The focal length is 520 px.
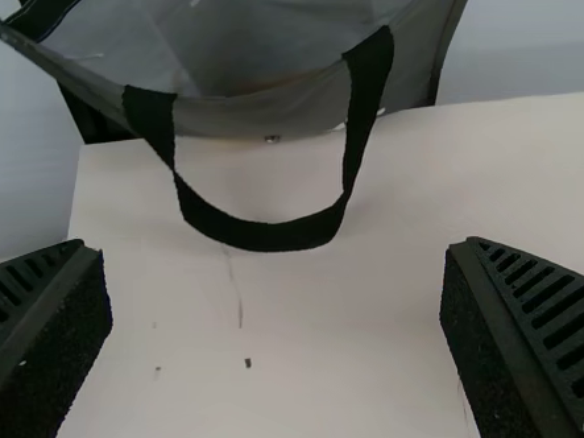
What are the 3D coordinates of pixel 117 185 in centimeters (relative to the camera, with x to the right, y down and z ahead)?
(-14.6, -2.8, 43.7)

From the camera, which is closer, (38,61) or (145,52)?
(38,61)

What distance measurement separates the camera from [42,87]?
61.9 centimetres

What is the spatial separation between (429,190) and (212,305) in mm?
200

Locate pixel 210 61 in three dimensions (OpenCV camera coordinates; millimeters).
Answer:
(-90, -174, 566)

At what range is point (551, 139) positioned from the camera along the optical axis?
18.14 inches

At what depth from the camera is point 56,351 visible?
9.5 centimetres

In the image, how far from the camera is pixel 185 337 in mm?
354

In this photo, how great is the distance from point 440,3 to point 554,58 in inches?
20.44

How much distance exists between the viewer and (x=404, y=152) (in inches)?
17.86

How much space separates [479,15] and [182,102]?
526mm

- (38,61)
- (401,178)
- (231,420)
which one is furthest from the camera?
(401,178)

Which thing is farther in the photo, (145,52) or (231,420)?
(145,52)

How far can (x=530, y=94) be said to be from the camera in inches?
29.57

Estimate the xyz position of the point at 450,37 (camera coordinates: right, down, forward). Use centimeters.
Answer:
(12.3, -14.0, 39.0)

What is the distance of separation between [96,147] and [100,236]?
0.101m

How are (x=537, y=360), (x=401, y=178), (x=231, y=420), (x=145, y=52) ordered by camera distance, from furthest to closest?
(x=401, y=178) > (x=145, y=52) > (x=231, y=420) > (x=537, y=360)

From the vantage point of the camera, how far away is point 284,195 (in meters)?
0.427

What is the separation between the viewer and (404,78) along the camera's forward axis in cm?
42.6

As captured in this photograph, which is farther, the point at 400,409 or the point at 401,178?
the point at 401,178

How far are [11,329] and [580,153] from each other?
48.1cm

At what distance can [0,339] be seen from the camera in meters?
0.086

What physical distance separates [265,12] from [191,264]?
1.032 ft
